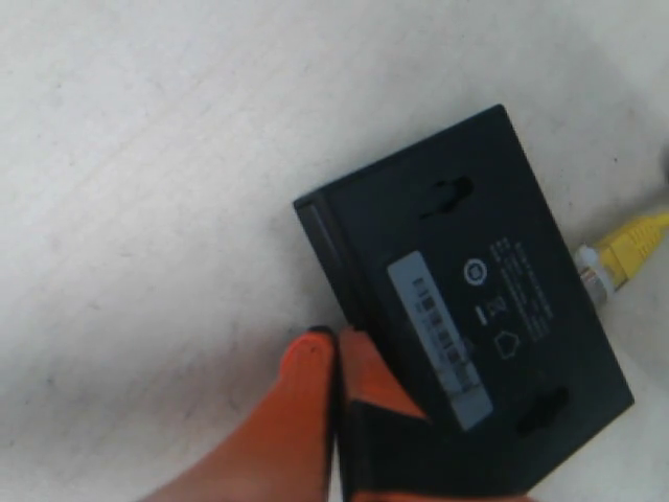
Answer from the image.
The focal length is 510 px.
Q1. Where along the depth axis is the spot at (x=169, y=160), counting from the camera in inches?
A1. 4.6 inches

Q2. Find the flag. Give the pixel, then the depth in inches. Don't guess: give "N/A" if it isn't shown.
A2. N/A

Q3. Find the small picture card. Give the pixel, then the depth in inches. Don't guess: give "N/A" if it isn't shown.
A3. N/A

